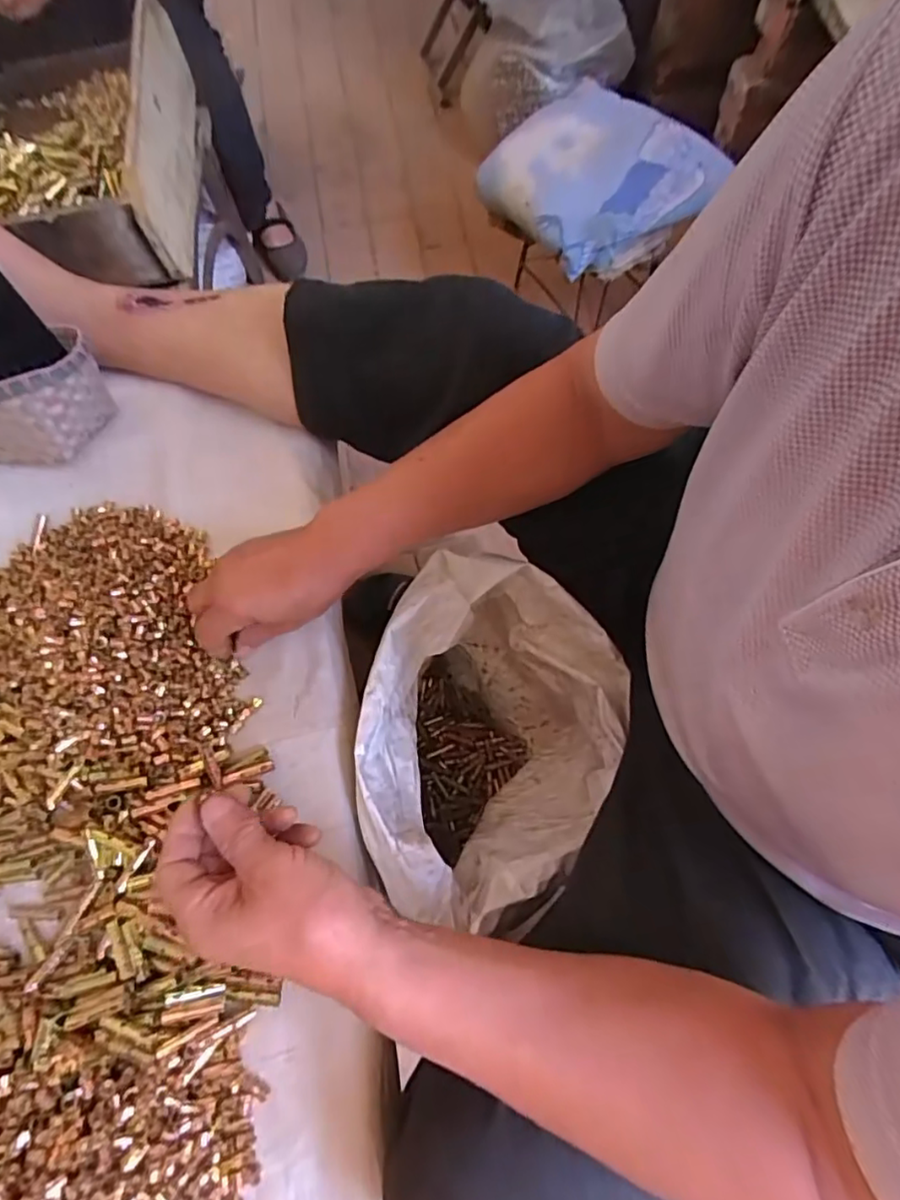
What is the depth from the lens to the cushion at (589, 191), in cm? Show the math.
Edge pixels: (700, 134), (570, 281)
True size across the line of sight ≈ 38.2 cm
Apparent size = √((700 − 570)² + (281 − 134)²) = 196 px
Focal length ≈ 600 px
Depth = focal length × true size ÷ apparent size = 600 × 38.2 ÷ 196 = 116.9 cm
